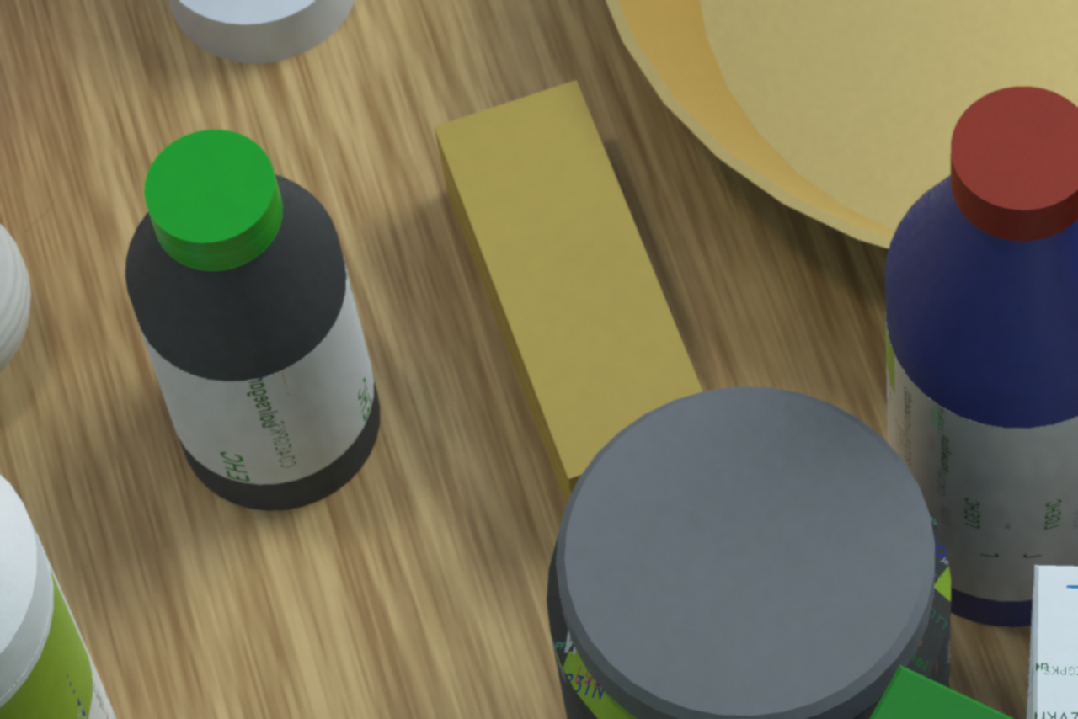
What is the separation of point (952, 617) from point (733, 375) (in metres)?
0.086

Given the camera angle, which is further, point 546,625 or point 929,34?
point 929,34

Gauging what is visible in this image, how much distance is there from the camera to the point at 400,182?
1.066 meters

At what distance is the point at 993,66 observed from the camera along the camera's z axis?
106.3cm

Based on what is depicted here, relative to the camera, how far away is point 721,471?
2.890ft

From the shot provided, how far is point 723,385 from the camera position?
103.0cm

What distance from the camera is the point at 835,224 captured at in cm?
99.8

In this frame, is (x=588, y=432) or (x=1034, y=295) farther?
(x=588, y=432)

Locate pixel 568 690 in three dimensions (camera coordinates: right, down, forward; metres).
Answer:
(0.006, 0.072, 0.892)

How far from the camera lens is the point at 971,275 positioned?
87.2cm

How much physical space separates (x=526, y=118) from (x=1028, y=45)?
0.135 meters

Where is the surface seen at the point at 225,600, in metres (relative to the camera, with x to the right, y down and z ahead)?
(-0.077, 0.059, 1.014)

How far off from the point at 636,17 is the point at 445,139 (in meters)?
0.057

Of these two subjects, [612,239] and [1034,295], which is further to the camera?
[612,239]

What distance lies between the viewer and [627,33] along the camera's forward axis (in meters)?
1.029

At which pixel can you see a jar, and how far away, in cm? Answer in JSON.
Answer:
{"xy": [745, 567], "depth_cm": 87.0}

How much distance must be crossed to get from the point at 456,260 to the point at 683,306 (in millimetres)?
60

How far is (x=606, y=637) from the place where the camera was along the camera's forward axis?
865 millimetres
